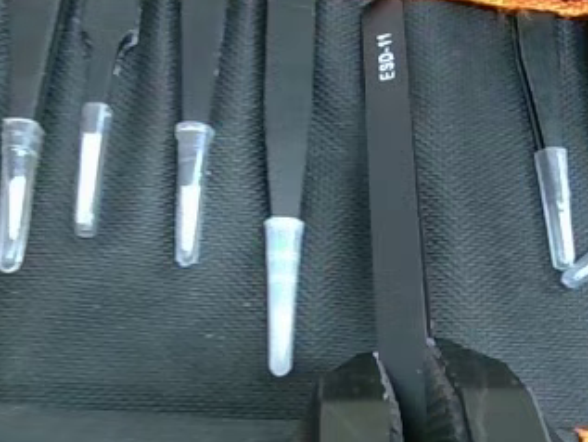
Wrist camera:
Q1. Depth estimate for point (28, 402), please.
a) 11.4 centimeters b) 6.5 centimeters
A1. a

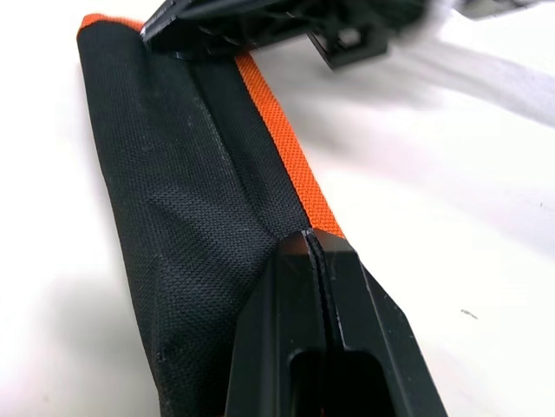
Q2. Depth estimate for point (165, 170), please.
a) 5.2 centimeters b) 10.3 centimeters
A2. b

